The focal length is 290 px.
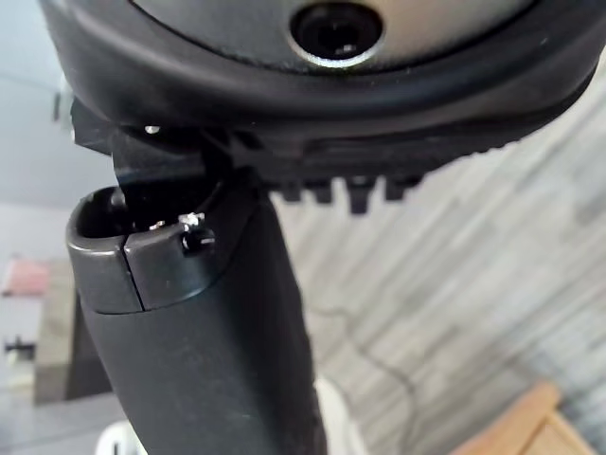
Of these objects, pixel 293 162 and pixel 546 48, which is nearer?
pixel 546 48

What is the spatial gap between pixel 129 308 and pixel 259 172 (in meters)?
0.043

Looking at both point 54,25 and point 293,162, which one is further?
point 293,162

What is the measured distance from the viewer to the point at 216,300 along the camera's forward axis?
0.200 ft

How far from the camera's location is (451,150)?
66 millimetres

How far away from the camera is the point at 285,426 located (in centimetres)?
7.7

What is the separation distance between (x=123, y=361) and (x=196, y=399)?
0.020m

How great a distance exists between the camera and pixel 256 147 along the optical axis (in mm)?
65

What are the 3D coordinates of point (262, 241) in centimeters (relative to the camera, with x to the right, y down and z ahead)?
(-1.2, 0.3, 7.2)

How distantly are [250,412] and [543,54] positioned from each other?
9.4cm

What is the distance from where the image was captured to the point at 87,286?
0.198 feet

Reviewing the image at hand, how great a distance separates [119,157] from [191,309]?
3.4cm

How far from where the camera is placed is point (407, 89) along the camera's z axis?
0.154 ft

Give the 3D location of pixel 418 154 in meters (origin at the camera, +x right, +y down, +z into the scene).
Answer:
(0.026, -0.018, 0.068)

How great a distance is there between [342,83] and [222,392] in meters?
0.072

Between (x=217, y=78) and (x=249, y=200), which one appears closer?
(x=217, y=78)

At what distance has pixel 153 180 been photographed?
5.9cm

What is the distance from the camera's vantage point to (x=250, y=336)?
0.221 feet

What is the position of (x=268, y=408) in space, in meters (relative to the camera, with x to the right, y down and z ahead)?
(-0.010, 0.045, 0.073)

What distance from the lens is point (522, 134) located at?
0.062 metres

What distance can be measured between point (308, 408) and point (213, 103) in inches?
3.34
